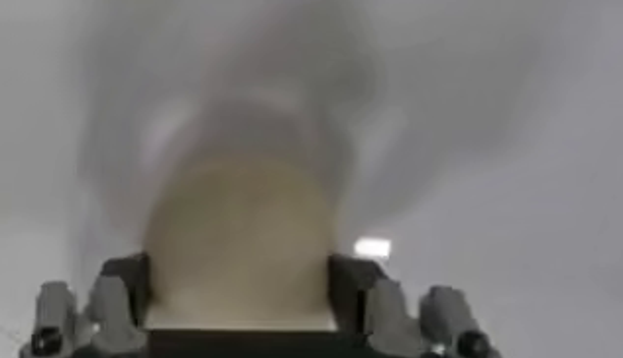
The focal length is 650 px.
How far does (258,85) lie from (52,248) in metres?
0.104

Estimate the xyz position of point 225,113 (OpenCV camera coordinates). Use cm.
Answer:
(-3.2, -2.4, 23.3)

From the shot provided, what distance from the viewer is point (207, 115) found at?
0.757 ft

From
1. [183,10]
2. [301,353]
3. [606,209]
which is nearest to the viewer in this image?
[301,353]

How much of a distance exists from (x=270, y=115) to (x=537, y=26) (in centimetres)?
10.0

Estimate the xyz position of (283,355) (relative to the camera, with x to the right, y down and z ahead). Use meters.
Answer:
(-0.007, 0.042, 0.161)

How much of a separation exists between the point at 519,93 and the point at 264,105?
9.3cm

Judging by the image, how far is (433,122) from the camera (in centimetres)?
24.8

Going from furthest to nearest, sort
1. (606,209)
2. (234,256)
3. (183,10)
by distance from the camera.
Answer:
(606,209), (234,256), (183,10)

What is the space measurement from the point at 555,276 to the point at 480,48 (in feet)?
0.294

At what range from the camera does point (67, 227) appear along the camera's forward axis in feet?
0.809

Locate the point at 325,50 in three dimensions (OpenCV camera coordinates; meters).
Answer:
(0.004, -0.046, 0.235)

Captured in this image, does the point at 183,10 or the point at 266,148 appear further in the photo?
the point at 266,148

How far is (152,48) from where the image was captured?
214mm

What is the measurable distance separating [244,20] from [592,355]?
0.179 meters

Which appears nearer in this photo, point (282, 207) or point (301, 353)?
point (301, 353)

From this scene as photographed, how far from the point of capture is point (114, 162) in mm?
222

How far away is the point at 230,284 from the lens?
23.2 centimetres

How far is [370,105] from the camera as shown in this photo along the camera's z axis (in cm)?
24.4

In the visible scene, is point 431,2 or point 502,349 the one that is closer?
point 431,2

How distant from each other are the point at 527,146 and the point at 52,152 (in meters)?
0.179

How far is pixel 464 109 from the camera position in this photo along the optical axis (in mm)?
248

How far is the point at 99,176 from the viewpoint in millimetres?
221
